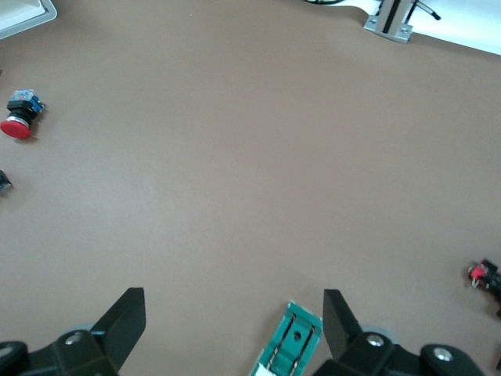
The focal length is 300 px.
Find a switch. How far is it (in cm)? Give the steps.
Pixel: (291, 348)
Edges: (270, 338), (309, 360)
Apparent size = √((309 - 270)² + (360 - 338)²) = 45 px
Real size ≈ 4.2 cm
Depth = focal length · real size / apparent size = 300 · 4.2 / 45 = 28.0 cm
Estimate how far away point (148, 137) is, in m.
0.470
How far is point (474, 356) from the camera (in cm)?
32.5
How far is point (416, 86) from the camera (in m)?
0.489
